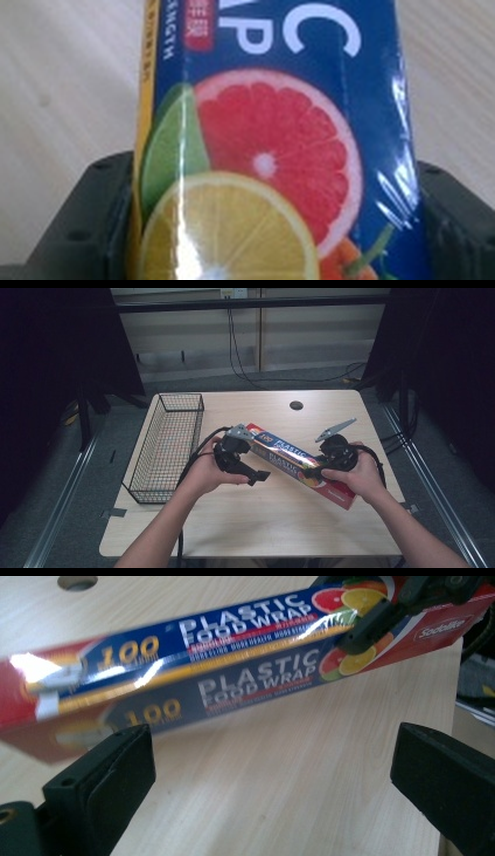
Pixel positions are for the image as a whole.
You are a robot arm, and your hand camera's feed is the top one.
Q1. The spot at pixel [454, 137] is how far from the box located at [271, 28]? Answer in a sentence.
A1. I'd say 16.2 cm.

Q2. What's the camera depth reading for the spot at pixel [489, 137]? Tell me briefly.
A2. Roughly 21.9 cm.

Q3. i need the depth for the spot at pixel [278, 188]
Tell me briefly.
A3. About 7.1 cm from the camera.

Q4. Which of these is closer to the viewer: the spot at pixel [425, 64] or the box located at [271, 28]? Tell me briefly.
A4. The box located at [271, 28], I think.

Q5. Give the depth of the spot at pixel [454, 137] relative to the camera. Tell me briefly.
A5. Roughly 22.0 cm.

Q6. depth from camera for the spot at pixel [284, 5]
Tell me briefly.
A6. Around 8.2 cm.

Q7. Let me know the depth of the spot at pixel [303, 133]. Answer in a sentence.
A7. The spot at pixel [303, 133] sits about 7.4 cm away.

